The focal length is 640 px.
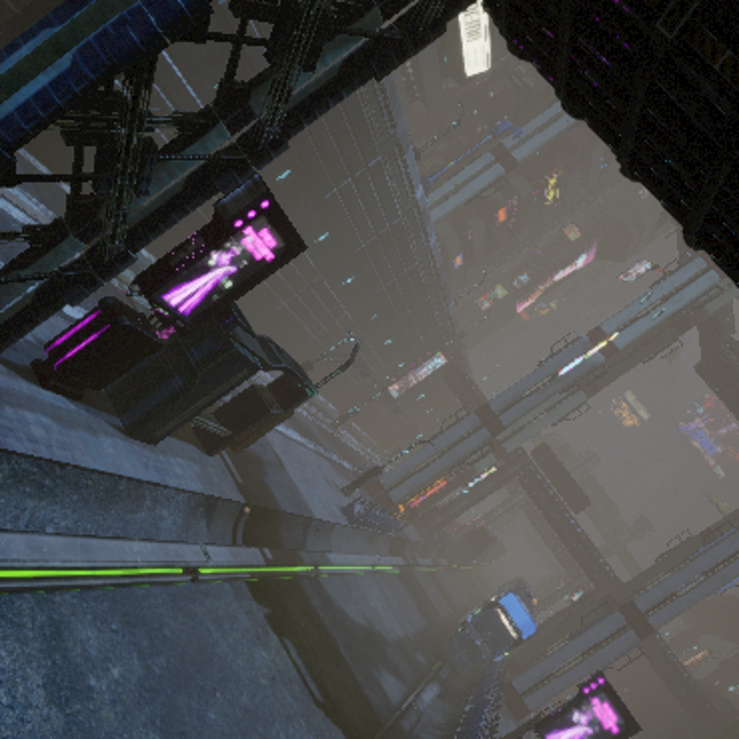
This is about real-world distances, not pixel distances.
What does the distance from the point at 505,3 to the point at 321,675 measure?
1757cm

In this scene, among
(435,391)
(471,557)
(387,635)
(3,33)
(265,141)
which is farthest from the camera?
(435,391)

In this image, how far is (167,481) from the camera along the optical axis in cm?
1559

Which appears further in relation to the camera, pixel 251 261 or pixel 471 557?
pixel 471 557

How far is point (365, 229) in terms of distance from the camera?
38865 millimetres

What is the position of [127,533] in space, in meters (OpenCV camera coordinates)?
(-5.41, 3.72, 14.19)

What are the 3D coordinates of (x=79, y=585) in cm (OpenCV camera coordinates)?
(-533, 401, 1157)

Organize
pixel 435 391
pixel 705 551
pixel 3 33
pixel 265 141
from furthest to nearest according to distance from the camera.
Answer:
pixel 435 391
pixel 705 551
pixel 3 33
pixel 265 141

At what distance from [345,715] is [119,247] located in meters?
15.1

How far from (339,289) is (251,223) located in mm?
29972

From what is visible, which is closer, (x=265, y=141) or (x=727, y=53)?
(x=727, y=53)

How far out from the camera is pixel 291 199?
1322 inches

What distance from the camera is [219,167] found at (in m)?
10.3

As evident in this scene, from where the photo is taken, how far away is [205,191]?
1051 cm

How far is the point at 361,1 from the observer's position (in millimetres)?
10734

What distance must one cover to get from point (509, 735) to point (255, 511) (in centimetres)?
1817

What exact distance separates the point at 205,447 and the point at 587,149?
2411 inches

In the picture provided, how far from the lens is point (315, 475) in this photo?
31.6 metres

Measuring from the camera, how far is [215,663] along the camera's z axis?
46.1ft

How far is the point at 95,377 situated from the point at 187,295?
2.67 meters

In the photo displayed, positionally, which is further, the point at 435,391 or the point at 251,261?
the point at 435,391

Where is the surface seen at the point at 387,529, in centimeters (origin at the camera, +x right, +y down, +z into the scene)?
(114, 1012, 3913)

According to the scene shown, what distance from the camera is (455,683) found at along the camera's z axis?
1300 inches
